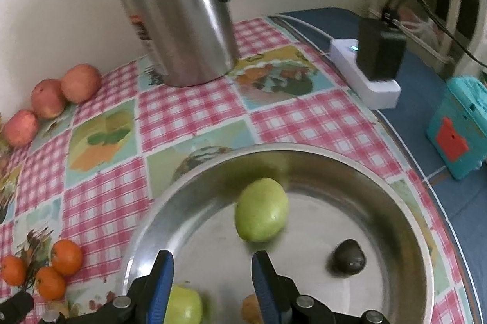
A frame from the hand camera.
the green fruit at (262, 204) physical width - 0.040 meters
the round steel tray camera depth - 0.177 meters
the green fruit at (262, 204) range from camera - 0.170 meters
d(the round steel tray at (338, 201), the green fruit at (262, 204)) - 0.068 meters
